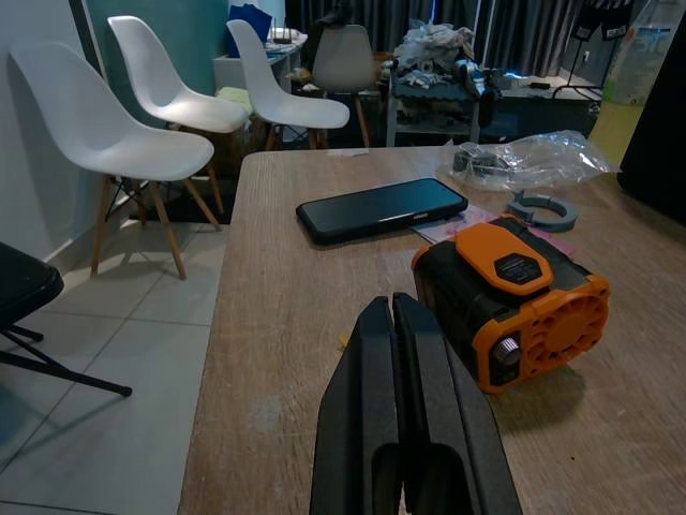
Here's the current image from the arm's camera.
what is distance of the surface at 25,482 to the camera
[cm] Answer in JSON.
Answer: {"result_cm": 85.4}
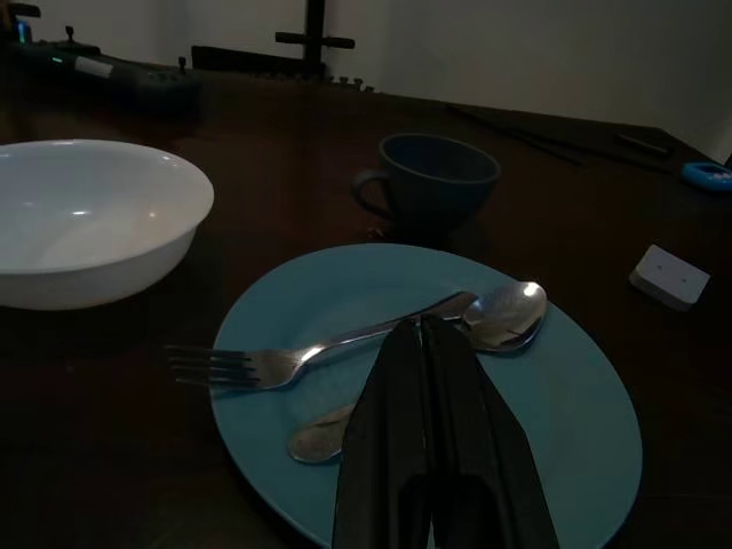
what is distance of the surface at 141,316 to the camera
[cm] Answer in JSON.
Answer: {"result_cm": 26.1}
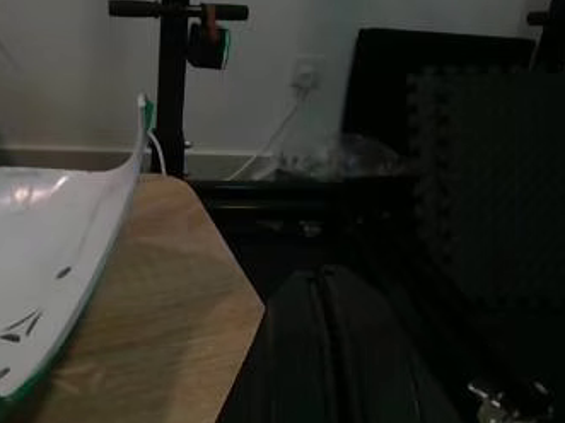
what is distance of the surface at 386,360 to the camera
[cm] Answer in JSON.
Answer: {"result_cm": 8.3}
